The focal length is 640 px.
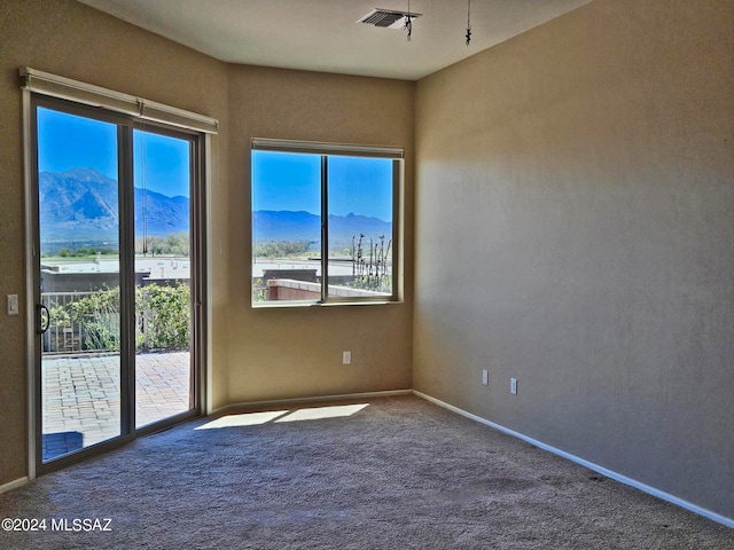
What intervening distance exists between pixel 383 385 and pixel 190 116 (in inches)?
115

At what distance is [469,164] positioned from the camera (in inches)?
204

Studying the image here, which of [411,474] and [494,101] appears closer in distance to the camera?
[411,474]

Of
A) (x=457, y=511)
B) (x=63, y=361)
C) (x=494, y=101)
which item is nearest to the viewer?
(x=457, y=511)

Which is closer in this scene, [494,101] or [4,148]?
[4,148]

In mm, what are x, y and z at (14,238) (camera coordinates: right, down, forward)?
(-2003, -205, 3639)

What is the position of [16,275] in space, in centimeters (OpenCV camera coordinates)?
(-200, 0, 366)

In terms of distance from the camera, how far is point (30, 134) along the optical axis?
3.72 meters

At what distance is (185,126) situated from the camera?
4828mm

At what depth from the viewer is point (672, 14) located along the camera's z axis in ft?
11.1

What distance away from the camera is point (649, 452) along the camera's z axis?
358 centimetres

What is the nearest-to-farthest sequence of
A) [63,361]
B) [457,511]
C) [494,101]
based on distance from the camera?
1. [457,511]
2. [63,361]
3. [494,101]

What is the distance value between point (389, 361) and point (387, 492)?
239cm

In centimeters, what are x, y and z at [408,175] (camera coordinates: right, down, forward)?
(39, -92, 596)

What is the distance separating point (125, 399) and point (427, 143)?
329 cm

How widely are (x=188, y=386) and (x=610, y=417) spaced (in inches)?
124

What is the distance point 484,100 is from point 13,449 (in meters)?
3.98

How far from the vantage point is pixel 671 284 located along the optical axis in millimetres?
3441

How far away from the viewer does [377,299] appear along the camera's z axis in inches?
235

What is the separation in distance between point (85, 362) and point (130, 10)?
7.52 feet

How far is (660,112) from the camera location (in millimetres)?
3486

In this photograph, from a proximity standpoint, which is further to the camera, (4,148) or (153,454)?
(153,454)

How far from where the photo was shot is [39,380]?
3.83 m
